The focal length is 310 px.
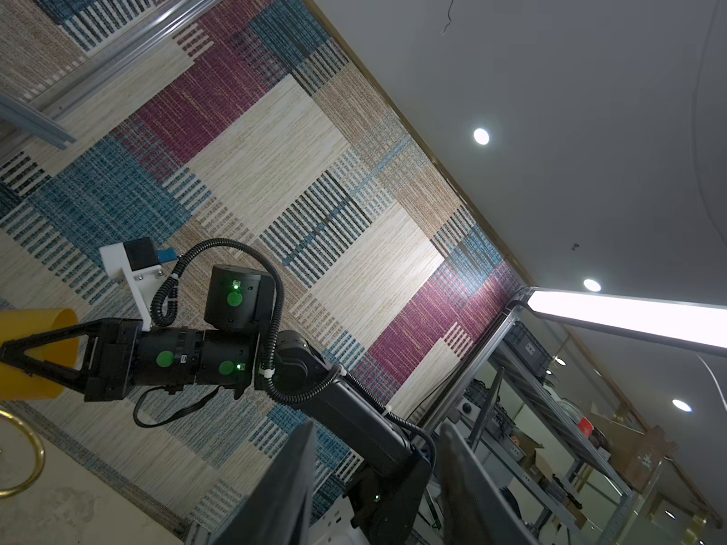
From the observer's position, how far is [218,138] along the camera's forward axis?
66.8 centimetres

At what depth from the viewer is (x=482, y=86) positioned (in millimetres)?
1833

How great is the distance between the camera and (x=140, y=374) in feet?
1.022

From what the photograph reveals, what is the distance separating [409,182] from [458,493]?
2.445ft

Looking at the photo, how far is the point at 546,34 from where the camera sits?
137.4cm

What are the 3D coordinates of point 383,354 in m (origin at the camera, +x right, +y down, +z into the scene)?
(0.051, 0.193, 0.775)

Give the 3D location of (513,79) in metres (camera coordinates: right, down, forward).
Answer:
(0.845, -1.014, 1.653)

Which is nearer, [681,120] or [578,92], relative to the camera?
[681,120]

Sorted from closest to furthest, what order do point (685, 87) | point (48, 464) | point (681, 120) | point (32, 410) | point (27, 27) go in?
point (27, 27) < point (48, 464) < point (32, 410) < point (685, 87) < point (681, 120)

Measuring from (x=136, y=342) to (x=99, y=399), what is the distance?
49 millimetres

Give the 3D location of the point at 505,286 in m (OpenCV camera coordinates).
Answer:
(0.406, 0.036, 0.862)

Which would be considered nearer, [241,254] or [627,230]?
[241,254]

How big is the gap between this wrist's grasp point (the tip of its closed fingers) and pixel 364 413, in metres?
0.333

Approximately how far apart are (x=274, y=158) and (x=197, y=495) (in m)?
0.708

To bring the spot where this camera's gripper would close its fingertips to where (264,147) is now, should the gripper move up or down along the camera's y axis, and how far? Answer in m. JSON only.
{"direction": "up", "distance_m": 0.311}

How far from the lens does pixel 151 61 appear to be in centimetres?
63.8

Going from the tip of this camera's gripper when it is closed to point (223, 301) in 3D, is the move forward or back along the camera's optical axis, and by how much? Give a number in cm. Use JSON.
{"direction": "forward", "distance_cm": 23.9}

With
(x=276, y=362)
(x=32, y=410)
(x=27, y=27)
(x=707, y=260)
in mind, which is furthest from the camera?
(x=707, y=260)

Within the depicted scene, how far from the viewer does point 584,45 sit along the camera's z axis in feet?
4.264

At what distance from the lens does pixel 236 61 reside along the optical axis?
0.672 metres

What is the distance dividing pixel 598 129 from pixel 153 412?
2104mm

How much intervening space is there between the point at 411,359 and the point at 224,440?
46.1cm

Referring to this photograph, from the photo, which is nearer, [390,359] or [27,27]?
[27,27]

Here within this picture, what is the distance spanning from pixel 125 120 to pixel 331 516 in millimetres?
775

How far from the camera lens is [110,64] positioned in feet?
1.978

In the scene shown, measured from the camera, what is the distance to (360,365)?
76.0 cm

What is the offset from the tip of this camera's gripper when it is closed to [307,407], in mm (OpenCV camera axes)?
(-70, 103, 278)
